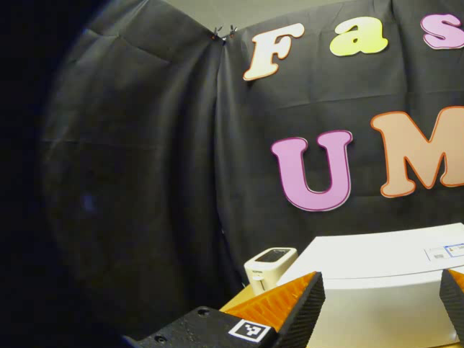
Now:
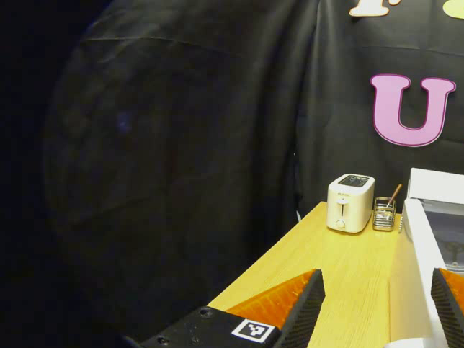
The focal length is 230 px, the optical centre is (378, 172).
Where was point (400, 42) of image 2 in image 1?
[290, 100]
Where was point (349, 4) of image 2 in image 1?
[244, 67]
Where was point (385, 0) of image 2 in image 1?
[275, 55]
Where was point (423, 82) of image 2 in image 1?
[319, 139]
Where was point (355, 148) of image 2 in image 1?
[276, 220]
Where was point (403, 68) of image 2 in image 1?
[299, 127]
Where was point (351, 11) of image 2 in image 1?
[245, 76]
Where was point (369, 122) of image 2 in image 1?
[281, 193]
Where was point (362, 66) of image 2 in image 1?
[262, 134]
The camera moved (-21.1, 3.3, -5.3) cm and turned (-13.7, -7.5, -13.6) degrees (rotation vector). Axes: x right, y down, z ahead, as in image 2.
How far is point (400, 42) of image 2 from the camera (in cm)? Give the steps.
In image 1: (290, 100)
Lens distortion: too large to triangulate
Estimated depth ≈ 74.9 cm
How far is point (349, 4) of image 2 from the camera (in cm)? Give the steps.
In image 1: (244, 67)
Lens distortion: too large to triangulate
Estimated depth ≈ 73.7 cm
